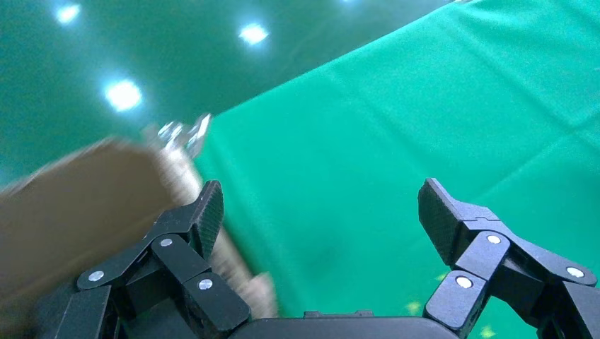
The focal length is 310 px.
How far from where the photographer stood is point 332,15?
60.5 centimetres

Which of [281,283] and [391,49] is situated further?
[391,49]

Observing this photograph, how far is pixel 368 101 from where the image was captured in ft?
1.717

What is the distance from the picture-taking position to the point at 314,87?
0.529m

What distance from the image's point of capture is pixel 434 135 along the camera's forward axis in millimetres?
503

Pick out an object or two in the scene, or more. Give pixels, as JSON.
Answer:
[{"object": "carton wall", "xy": [85, 211]}]

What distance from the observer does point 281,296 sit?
1.314 feet

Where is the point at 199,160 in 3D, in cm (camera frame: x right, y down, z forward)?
(-15.7, -2.0, 47.6)

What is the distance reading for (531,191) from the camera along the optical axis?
0.473 metres

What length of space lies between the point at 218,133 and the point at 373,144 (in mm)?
248

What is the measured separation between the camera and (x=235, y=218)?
0.440 metres

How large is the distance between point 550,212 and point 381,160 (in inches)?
10.41

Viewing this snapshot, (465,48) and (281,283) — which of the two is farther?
(465,48)

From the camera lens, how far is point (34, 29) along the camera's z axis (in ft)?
1.894

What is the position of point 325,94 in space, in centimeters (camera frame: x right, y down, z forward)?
(4.3, -13.5, 52.5)

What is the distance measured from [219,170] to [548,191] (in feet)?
1.673

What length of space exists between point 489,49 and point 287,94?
1.307ft
